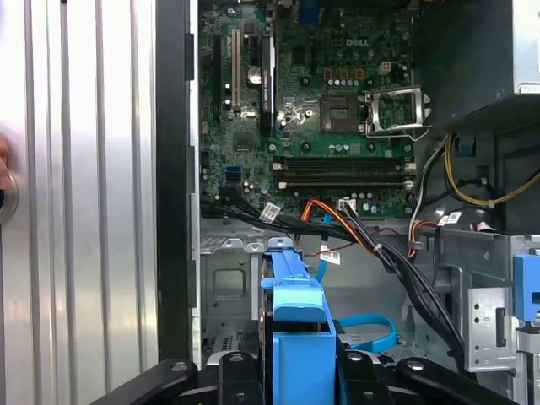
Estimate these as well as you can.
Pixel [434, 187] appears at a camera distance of 396 millimetres.
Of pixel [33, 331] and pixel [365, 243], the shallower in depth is pixel [365, 243].
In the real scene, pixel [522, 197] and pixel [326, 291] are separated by 236 millimetres, point to point.
